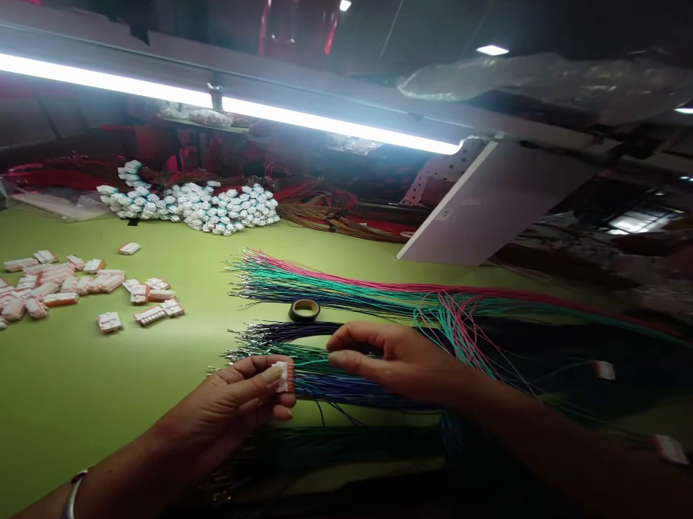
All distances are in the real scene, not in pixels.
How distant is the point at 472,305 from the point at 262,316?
414mm

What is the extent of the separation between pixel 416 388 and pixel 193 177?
2.243 ft

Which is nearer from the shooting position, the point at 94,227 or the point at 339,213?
the point at 94,227

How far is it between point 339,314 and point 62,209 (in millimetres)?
626

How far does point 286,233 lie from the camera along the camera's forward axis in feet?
1.918

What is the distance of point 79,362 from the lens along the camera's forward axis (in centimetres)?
19.9

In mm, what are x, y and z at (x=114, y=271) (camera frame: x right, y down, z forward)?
(-353, 23, 302)

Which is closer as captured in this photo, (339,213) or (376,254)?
(376,254)

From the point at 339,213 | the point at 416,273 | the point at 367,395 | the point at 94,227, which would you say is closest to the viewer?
the point at 367,395

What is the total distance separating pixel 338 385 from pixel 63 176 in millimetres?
884

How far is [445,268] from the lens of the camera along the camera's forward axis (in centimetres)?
68.4

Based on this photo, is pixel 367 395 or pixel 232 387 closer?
pixel 232 387

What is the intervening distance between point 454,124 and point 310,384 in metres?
0.432

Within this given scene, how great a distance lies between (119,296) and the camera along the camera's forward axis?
0.287m

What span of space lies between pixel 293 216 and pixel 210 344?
483 mm

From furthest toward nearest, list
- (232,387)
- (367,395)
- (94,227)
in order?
(94,227) → (367,395) → (232,387)

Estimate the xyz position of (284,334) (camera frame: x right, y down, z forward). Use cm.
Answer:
(-8.9, 14.1, 32.5)

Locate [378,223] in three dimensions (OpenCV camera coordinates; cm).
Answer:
(9.0, -14.6, 78.6)

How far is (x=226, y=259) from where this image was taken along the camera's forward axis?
41.6cm

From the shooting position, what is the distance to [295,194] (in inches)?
27.61

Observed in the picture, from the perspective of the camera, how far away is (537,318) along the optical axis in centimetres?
58.0

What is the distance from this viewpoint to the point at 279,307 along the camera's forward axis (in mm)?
366

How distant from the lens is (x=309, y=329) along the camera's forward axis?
1.146ft
